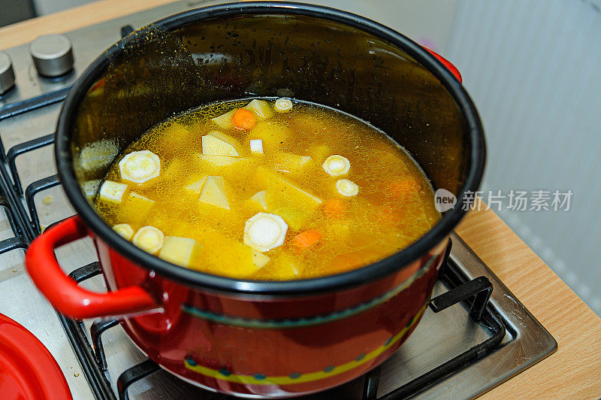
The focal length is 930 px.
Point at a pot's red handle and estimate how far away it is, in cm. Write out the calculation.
Position in the image: (68, 287)
Endpoints: (31, 245), (131, 313)
Span in pixels = √((131 - 31)² + (313 - 245)²) = 121 px
True span ≈ 6.3 cm
Depth = focal length × true span / span in pixels = 930 × 6.3 / 121 = 48.4 cm
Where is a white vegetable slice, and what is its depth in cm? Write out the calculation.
Position in the image: (264, 231)
Endpoints: (244, 237), (287, 225)
Span in pixels = √((287 - 244)² + (237 - 225)²) = 45 px
True span ≈ 2.8 cm
Depth = focal length × true span / span in pixels = 930 × 2.8 / 45 = 57.9 cm
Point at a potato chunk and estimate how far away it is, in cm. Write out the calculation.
Position in the image: (286, 198)
Endpoints: (255, 170), (309, 219)
Span in pixels = √((309 - 255)² + (219 - 170)²) = 73 px
True span ≈ 4.9 cm
Depth = focal length × true span / span in pixels = 930 × 4.9 / 73 = 62.4 cm
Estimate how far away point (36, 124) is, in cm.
72.6
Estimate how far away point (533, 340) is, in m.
0.600
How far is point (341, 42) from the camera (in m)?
0.636
